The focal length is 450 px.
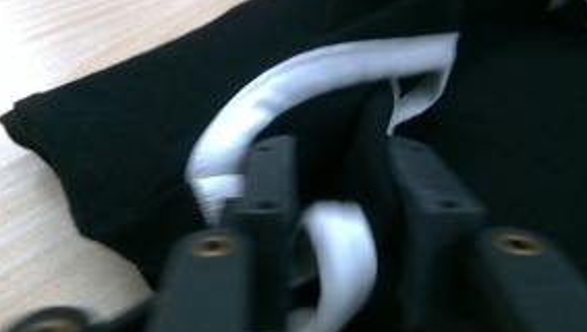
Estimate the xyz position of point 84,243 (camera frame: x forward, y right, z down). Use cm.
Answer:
(12.8, -5.8, 2.2)

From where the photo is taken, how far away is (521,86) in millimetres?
186

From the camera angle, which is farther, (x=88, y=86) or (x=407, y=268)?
(x=88, y=86)

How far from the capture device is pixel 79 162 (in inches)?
4.97

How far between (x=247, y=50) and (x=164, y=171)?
0.076 metres

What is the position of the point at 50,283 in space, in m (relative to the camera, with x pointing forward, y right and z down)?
(0.126, -0.066, 0.032)

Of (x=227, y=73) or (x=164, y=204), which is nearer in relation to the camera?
(x=164, y=204)

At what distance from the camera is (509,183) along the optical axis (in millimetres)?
154

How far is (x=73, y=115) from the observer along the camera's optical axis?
14.4cm

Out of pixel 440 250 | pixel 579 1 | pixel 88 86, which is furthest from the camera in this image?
pixel 579 1

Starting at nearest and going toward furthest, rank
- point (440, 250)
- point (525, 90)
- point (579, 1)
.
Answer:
point (440, 250) → point (525, 90) → point (579, 1)

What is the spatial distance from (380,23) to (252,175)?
0.065 metres

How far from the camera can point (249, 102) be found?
112mm

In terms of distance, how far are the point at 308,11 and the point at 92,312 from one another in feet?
0.494

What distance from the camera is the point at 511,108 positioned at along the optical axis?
178mm

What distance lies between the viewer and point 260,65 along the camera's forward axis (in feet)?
0.586

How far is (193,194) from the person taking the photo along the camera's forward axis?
105mm

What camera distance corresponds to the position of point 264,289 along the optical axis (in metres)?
0.077

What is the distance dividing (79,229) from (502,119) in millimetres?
153

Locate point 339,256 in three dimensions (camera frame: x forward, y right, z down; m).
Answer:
(0.086, 0.009, 0.017)

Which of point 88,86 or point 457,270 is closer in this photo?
point 457,270

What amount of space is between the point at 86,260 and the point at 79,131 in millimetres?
39

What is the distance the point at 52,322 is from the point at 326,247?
4.6 centimetres
